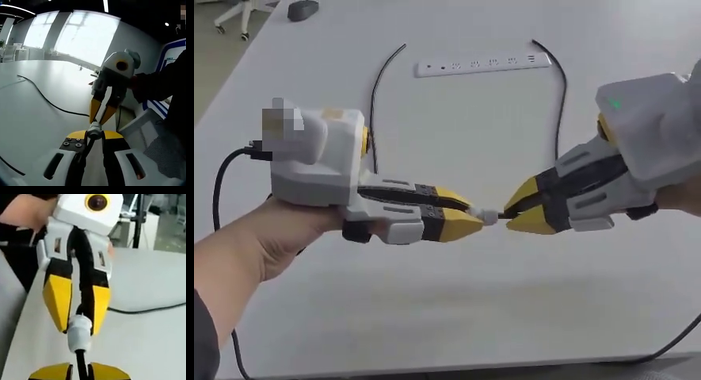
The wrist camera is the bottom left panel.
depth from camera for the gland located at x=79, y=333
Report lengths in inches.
5 inches.
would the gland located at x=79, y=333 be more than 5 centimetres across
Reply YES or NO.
NO.
